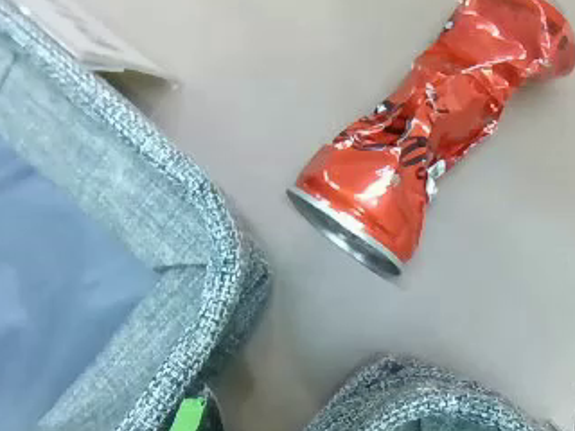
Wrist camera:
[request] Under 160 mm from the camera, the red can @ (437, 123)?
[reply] no
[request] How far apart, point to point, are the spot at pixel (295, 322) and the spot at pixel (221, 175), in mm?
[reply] 67 mm
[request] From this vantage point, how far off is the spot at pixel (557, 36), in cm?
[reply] About 21.7 cm.
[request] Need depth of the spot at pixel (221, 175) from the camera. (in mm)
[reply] Looks like 263 mm.
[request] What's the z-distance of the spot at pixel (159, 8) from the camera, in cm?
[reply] Depth: 27.6 cm.
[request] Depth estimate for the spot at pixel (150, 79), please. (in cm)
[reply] The camera is 26.9 cm from the spot at pixel (150, 79).
